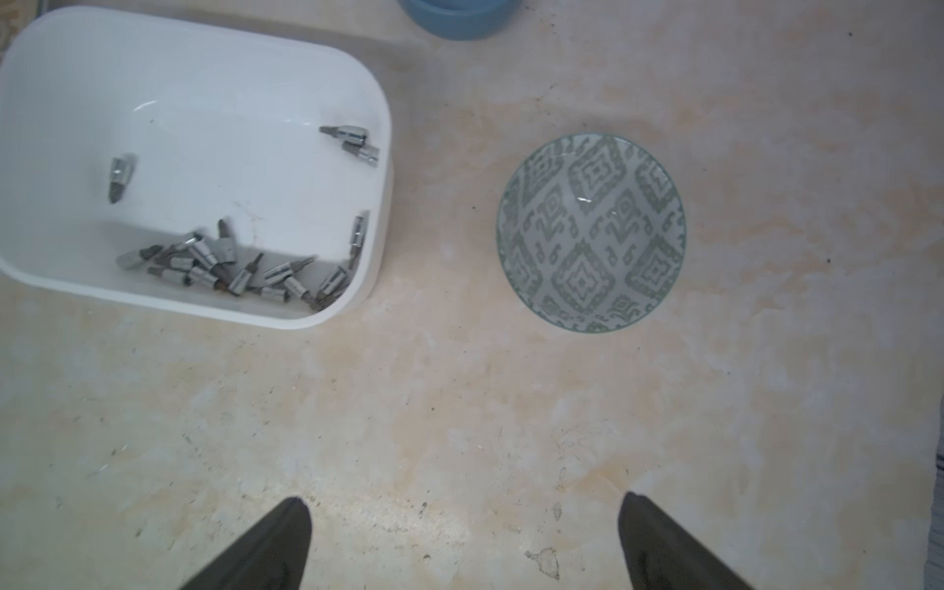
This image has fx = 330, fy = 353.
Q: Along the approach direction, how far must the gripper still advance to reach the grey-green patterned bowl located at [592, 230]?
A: 190 millimetres ahead.
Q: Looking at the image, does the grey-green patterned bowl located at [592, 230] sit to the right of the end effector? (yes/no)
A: yes
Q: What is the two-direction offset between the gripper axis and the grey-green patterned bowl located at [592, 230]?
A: It's 95 millimetres to the right and 27 millimetres up.
